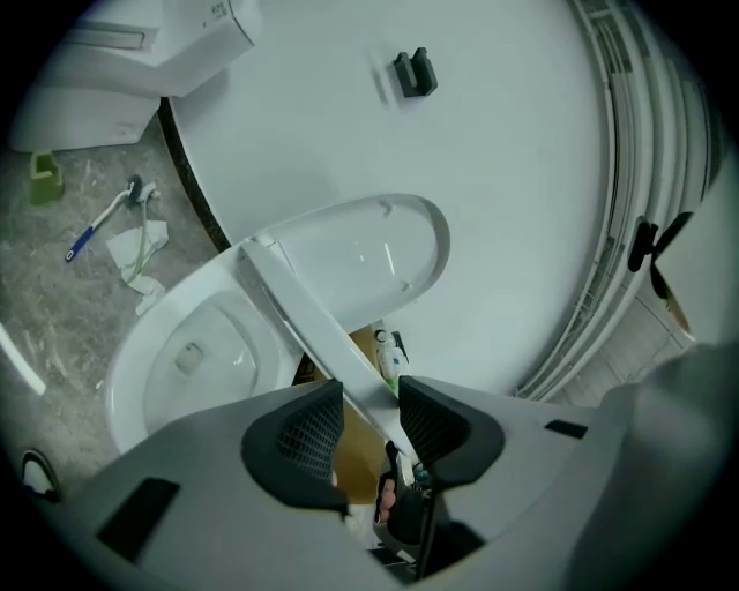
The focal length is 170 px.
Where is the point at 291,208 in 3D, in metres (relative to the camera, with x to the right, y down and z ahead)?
(-0.322, -0.361, 0.645)

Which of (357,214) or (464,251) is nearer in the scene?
(357,214)

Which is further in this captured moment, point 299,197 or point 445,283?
point 445,283

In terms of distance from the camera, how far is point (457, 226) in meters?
0.734

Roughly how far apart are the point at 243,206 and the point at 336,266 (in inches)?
21.56

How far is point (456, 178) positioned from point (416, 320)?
2.534 ft

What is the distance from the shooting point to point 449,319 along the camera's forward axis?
105.7 cm

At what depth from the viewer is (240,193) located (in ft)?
1.896

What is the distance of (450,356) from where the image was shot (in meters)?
1.301

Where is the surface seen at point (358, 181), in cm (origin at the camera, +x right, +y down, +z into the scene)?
(-4.2, -44.4, 61.0)

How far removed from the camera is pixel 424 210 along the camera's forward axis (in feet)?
1.588

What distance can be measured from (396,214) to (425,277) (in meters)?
0.239

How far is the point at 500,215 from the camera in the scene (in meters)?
0.701

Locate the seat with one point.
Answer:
(295, 318)

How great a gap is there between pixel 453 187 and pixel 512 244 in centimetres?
49.8

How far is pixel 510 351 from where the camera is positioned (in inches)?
56.85

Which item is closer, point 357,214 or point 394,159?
point 357,214

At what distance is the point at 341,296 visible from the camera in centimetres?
55.9
